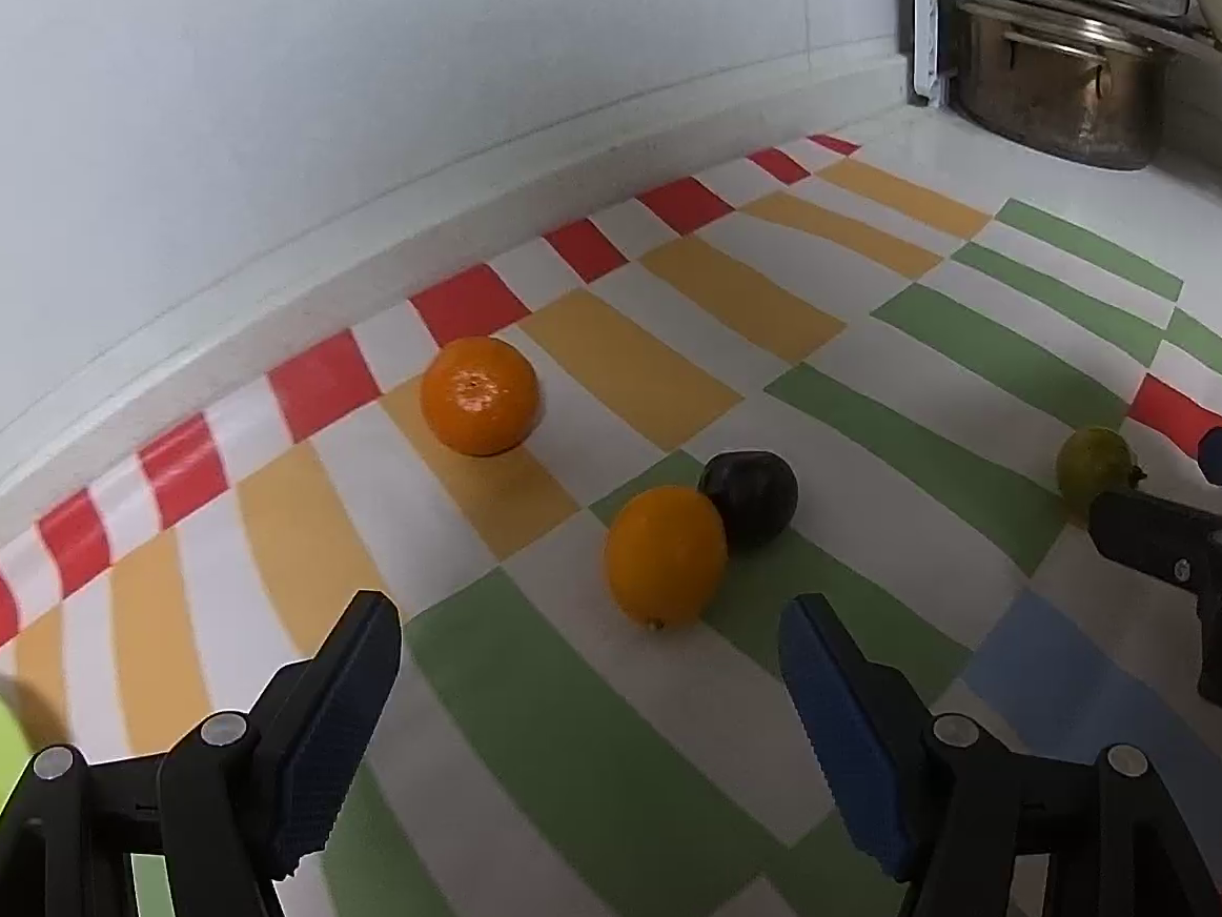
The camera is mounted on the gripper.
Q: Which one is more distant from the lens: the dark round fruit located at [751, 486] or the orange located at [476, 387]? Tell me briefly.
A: the orange
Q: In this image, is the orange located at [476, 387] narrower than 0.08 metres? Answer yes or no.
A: yes
